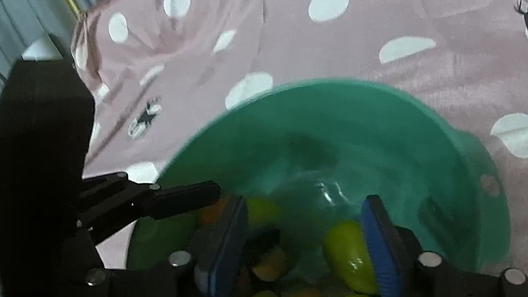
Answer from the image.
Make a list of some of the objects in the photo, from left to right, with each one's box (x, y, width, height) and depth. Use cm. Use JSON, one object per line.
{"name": "green fruit", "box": [246, 198, 36, 31], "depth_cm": 19.1}
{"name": "green fruit", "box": [323, 220, 55, 75], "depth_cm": 15.3}

